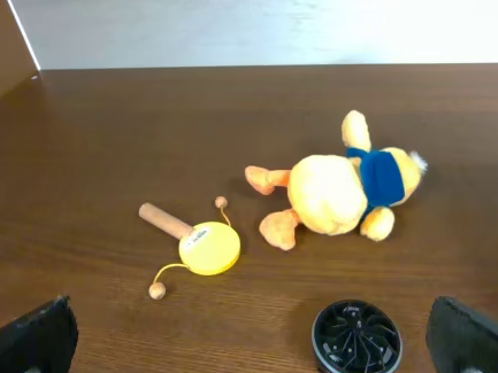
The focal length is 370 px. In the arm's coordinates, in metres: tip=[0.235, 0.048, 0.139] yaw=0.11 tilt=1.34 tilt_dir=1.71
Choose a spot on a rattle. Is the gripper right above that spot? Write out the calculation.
Rattle: at (211, 239)
Where the gripper would land: below the picture
Gap right in the picture ~ -0.049 m
Gap up in the picture ~ 0.158 m
Picture right, in the arm's axes = (cos(yaw), sin(yaw)) = (cos(0.11), sin(0.11)) = (0.994, 0.110)
Picture up, in the arm's axes = (-sin(yaw), cos(yaw)) = (-0.110, 0.994)
Move = gap right * picture right + gap up * picture up = -0.049 * (0.994, 0.110) + 0.158 * (-0.110, 0.994) = (-0.066, 0.152) m
New position = tip + move = (0.235, 0.048) + (-0.066, 0.152) = (0.169, 0.200) m
Length of the move = sqrt((-0.066)**2 + 0.152**2) = 0.166 m
Lined up (within 0.02 m)? 0.166 >= 0.02, so no
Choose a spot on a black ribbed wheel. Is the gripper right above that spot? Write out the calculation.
Black ribbed wheel: at (357, 336)
Where the gripper would land: below the picture
Gap right in the picture ~ 0.050 m
Gap up in the picture ~ 0.061 m
Picture right, in the arm's axes = (cos(yaw), sin(yaw)) = (cos(0.11), sin(0.11)) = (0.994, 0.110)
Picture up, in the arm's axes = (-sin(yaw), cos(yaw)) = (-0.110, 0.994)
Move = gap right * picture right + gap up * picture up = 0.050 * (0.994, 0.110) + 0.061 * (-0.110, 0.994) = (0.043, 0.066) m
New position = tip + move = (0.235, 0.048) + (0.043, 0.066) = (0.278, 0.114) m
Length of the move = sqrt(0.043**2 + 0.066**2) = 0.079 m
Lined up (within 0.02 m)? 0.079 >= 0.02, so no
